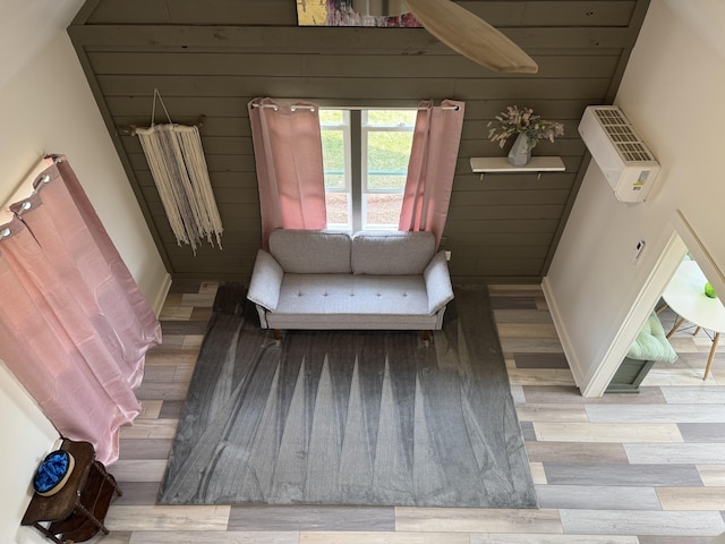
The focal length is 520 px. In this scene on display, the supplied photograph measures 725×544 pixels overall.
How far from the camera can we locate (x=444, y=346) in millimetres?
4137

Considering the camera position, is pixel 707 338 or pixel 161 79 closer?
pixel 161 79

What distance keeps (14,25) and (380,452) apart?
10.1 feet

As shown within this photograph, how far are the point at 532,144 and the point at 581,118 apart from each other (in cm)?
36

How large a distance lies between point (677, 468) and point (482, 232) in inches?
82.5

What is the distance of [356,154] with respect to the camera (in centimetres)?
377

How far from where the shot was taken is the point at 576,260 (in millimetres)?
3990

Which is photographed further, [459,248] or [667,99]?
[459,248]

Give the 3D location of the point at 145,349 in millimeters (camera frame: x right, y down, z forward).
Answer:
(-1614, 577, 3904)

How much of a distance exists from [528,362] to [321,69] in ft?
8.56

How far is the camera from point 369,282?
4.16 m

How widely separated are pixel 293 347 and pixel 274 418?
62 cm

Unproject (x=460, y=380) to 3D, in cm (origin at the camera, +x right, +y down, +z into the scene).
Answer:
(73, 81, 391)

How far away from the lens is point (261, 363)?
13.1 ft

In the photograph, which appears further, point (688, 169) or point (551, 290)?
point (551, 290)

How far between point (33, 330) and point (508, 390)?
3039 millimetres

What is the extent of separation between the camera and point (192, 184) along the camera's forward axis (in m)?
3.80

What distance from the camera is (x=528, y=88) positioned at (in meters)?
3.38

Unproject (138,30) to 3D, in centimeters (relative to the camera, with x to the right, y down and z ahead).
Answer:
(-131, -142, 308)

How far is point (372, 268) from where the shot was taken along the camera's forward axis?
13.7ft

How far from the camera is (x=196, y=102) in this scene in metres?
3.44

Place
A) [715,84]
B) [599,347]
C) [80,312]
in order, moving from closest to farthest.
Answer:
[715,84]
[80,312]
[599,347]

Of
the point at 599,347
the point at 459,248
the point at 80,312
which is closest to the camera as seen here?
the point at 80,312
